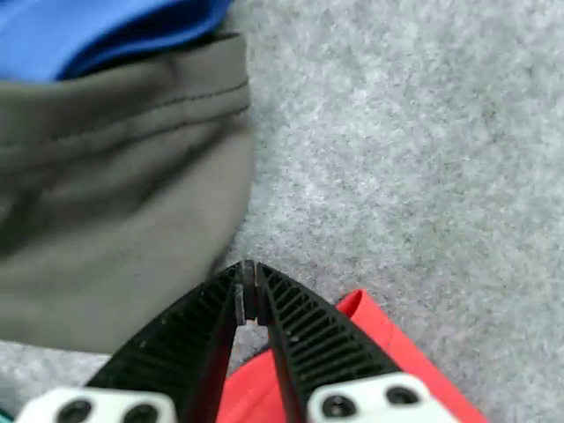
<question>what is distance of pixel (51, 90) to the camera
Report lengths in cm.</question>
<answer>7 cm</answer>
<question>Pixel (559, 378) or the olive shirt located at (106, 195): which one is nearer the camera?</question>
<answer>The olive shirt located at (106, 195)</answer>
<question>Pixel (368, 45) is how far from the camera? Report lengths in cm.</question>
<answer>13 cm</answer>
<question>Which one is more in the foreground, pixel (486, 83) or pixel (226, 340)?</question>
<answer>Pixel (226, 340)</answer>
